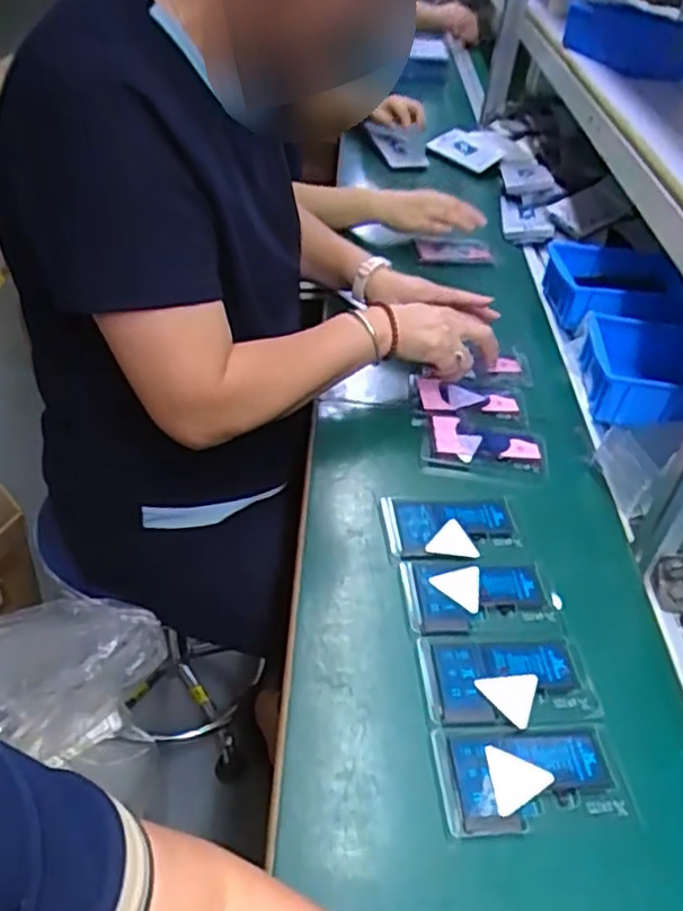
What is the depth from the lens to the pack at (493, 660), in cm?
53.6
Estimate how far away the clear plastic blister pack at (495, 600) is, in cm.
59.5
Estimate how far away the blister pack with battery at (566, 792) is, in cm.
48.7
